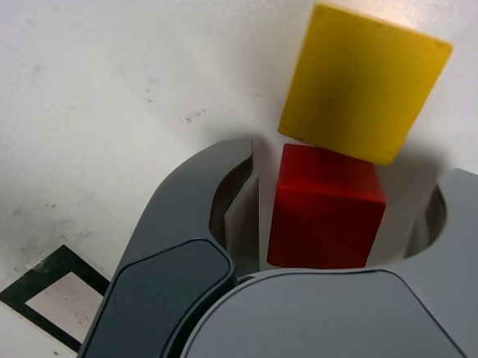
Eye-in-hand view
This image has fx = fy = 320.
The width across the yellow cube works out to 0.040m.
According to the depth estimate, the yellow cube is 0.095m from the camera.
